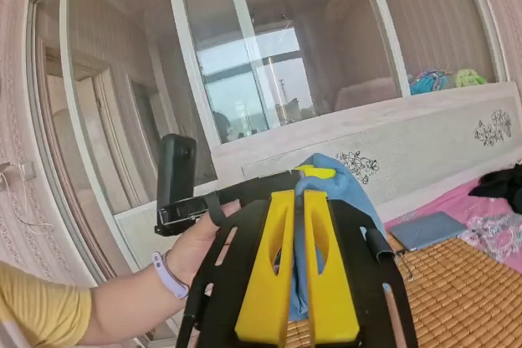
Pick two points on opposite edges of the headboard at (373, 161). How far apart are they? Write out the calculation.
Actual size ≈ 52.2 cm
Opposite edges: (360, 106), (387, 220)
Apparent size = √((387 − 360)² + (220 − 106)²) = 117 px
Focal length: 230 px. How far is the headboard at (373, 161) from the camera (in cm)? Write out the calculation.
Distance = focal length × actual size / apparent size = 230 × 52.2 / 117 = 102.6 cm
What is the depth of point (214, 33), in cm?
86.4
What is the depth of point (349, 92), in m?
1.049
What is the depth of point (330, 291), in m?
0.069
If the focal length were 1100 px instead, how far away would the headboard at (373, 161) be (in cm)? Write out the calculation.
Distance = focal length × actual size / apparent size = 1100 × 52.2 / 117 = 490.8 cm
